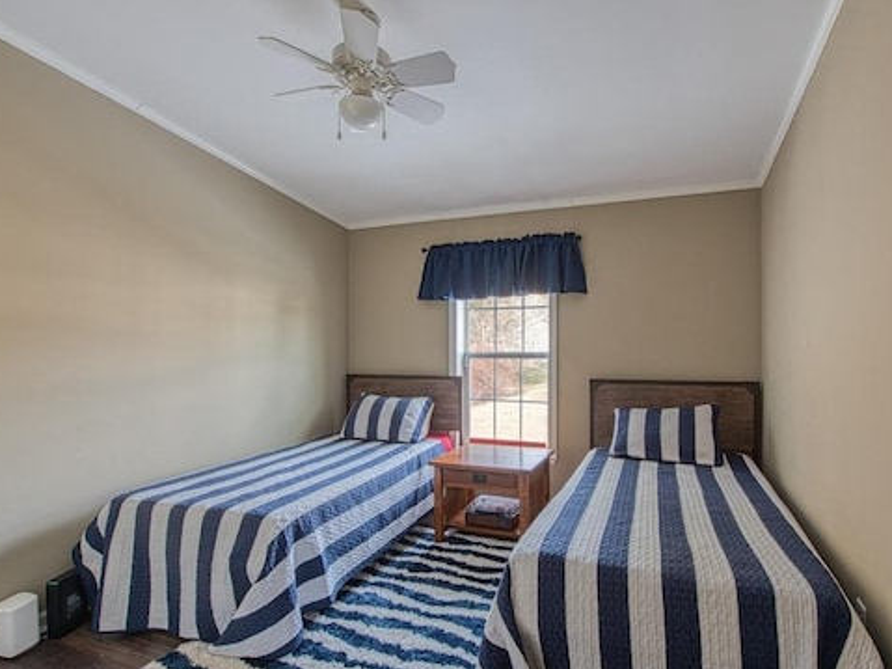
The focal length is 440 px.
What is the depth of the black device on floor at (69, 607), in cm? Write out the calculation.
Edge pixels: (63, 572), (68, 633)
Real size ~ 26.6 cm
Size in pixels = sqrt((68 - 63)**2 + (633 - 572)**2) = 61 px
Depth = focal length * real size / size in pixels = 440 * 26.6 / 61 = 191.9 cm
